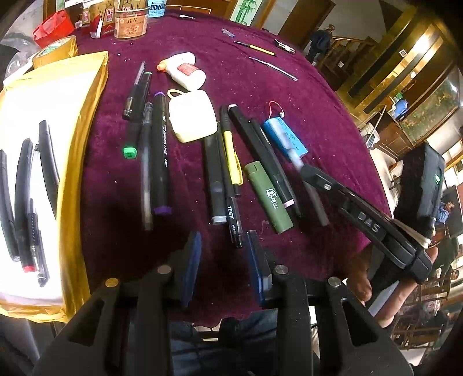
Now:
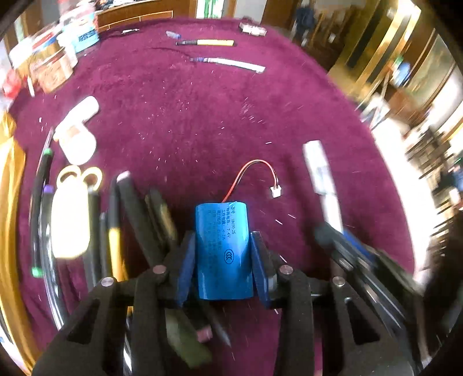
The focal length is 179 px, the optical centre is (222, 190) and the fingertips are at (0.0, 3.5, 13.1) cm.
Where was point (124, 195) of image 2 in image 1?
[237, 115]
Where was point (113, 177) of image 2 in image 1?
[222, 105]
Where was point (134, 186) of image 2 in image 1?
[242, 113]
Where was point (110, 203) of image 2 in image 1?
[224, 117]
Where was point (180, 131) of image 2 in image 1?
[257, 98]
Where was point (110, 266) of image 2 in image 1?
[226, 151]
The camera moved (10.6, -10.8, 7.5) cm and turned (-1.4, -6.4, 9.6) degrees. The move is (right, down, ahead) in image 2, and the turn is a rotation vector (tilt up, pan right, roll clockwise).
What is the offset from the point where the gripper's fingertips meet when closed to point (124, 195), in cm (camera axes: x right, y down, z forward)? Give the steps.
Same point in image 1: (237, 115)
Lens distortion: too large to triangulate
Estimated depth ≈ 13.1 cm
Right of the camera ≈ -8.1 cm
Down from the camera ≈ 0.5 cm
From the fingertips = (right, down, depth) − fingertips = (-8.1, 0.5, 13.1) − (0.0, 3.5, 13.1) = (-8.1, -3.0, 0.0) cm
Between the fingers? no
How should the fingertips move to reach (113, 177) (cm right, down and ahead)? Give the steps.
Same point in image 1: (222, 105)
Lens distortion: too large to triangulate
Estimated depth ≈ 14.8 cm
Right of the camera ≈ -10.5 cm
Down from the camera ≈ -1.2 cm
From the fingertips = (right, down, depth) − fingertips = (-10.5, -1.2, 14.8) − (0.0, 3.5, 13.1) = (-10.5, -4.7, 1.7) cm
Between the fingers? no
